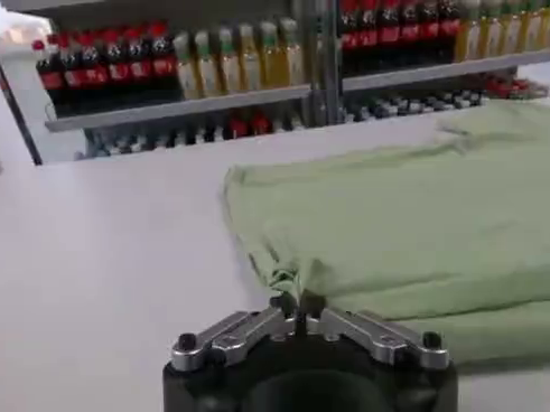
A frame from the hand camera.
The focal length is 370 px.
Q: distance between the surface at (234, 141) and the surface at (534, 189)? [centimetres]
Looks like 41.0 centimetres.
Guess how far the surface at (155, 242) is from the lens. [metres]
That's 0.360 metres.
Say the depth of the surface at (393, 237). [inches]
The surface at (393, 237) sits about 11.5 inches away.
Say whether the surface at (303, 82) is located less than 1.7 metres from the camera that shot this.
yes
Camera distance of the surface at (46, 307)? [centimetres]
Close to 29.2 centimetres.
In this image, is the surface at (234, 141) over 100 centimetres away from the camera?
no
